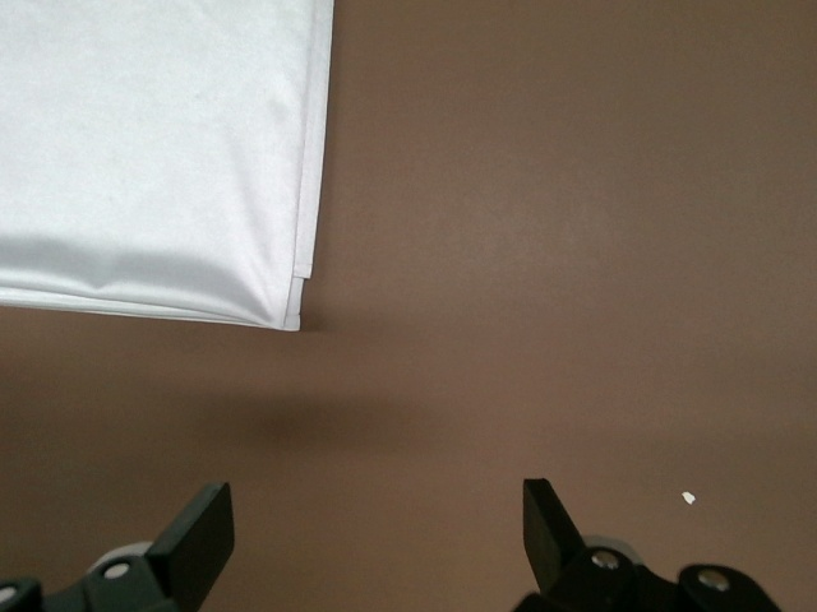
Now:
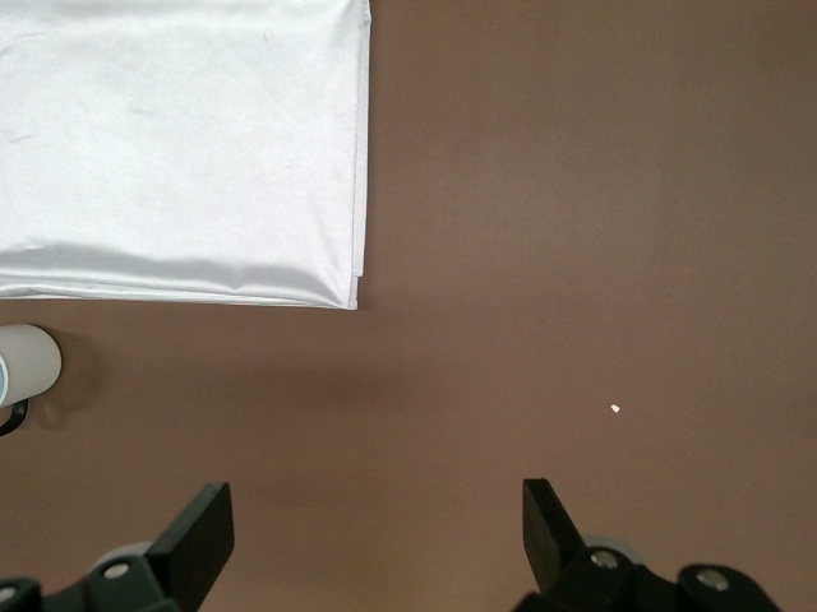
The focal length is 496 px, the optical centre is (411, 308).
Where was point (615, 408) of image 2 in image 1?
[689, 498]
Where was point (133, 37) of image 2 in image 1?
out of view
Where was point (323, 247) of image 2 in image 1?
[249, 228]
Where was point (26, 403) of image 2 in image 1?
out of view
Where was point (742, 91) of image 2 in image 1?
out of view
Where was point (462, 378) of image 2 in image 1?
[460, 444]
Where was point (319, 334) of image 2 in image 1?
[237, 367]
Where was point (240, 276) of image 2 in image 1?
[109, 267]
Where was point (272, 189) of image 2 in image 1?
[171, 131]
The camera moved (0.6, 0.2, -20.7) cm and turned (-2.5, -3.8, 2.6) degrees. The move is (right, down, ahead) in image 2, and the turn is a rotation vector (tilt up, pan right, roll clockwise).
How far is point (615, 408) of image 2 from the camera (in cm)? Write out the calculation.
Match in image 1: (689, 498)
Lens distortion: small
Without the rotation = (689, 498) rotated by (2.5, 3.8, -2.6) degrees = (737, 467)
Shift in x = 737 - 615 = 122 px
Pixels from centre = 737 - 411 = 326 px
Depth = (focal length · move right - pixels from centre · move ahead) / shift = (496 · 0.6 - 326 · (-20.7)) / 122 = (297.6 - (-6748.2)) / 122 = 7045.8 / 122 = 57.8 cm
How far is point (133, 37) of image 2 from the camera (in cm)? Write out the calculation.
Match in image 1: out of view, so can't triangulate
Depth ≈ 54.6 cm
